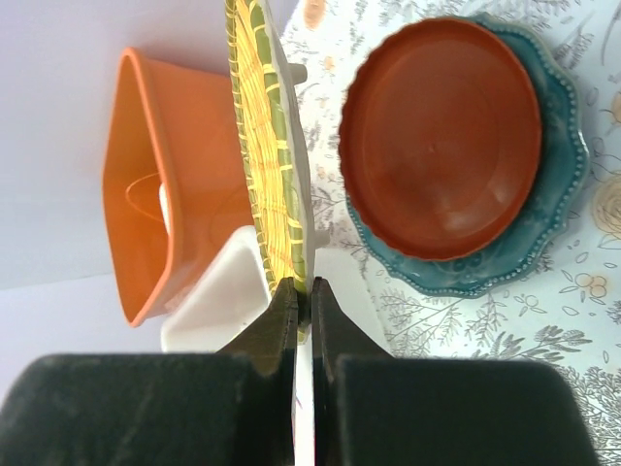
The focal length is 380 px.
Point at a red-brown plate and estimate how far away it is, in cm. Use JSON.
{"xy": [441, 130], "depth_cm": 28.7}
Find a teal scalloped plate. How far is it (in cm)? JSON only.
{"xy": [511, 256], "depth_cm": 24.9}
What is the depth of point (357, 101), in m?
0.332
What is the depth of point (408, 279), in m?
0.320
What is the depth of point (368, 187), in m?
0.349
